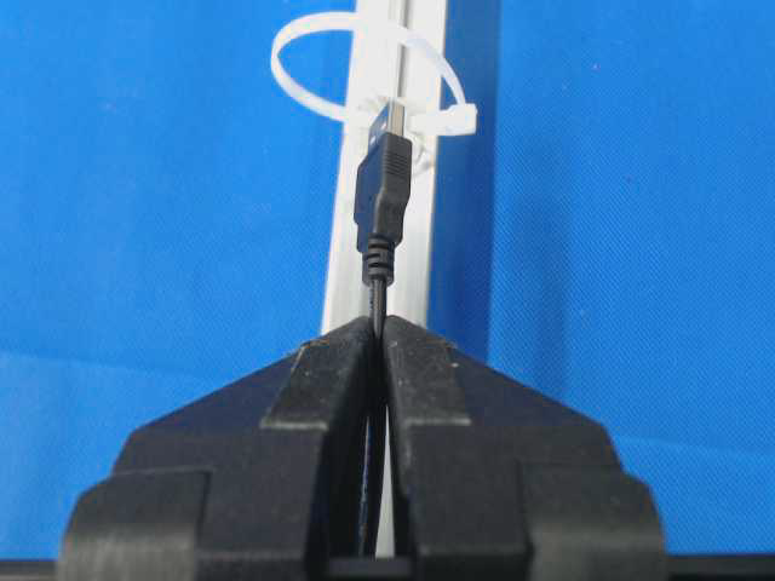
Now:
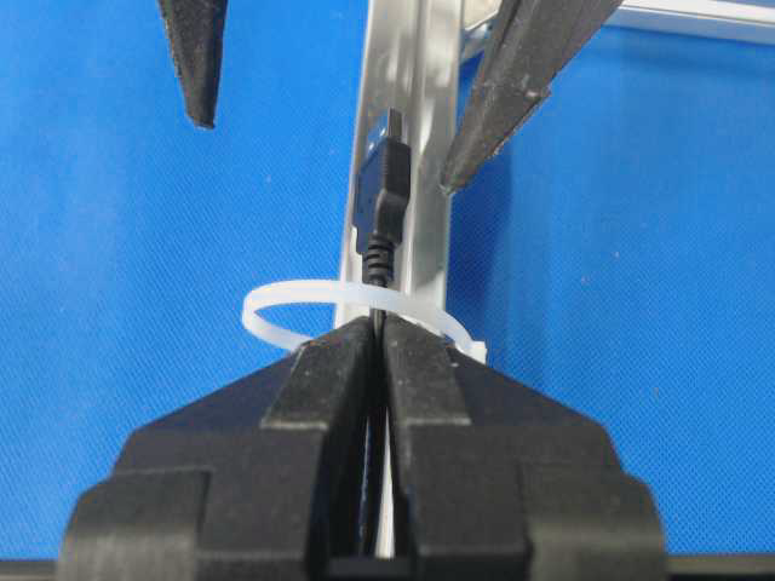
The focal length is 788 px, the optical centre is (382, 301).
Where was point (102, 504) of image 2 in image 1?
on the gripper
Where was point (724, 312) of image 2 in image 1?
[689, 115]
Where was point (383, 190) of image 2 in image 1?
moved
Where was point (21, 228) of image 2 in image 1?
[67, 39]
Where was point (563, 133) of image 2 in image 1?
out of view
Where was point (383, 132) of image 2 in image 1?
moved
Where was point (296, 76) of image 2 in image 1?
out of view
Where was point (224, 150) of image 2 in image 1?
out of view
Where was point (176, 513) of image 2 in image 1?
on the gripper
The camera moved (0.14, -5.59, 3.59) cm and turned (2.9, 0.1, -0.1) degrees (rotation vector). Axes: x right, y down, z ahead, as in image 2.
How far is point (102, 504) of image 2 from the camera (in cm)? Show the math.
Same point in image 1: it moves with the camera, so can't triangulate
Depth by eye ≈ 8.1 cm
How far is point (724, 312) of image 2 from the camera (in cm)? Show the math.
Same point in image 1: (689, 115)
Lens distortion: small
Corrected for the turn = (689, 115) rotated by (-2.9, -0.1, 0.1) degrees = (684, 157)
Parallax in y = 157 - 312 = -155 px
Pixels from centre = 157 - 301 = -144 px
Depth = (focal length * move down - pixels from centre * move ahead) / parallax = (788 * (-5.59) - (-144) * 3.59) / (-155) = (-4404.92 - (-516.96)) / (-155) = -3887.96 / (-155) = 25.1 cm
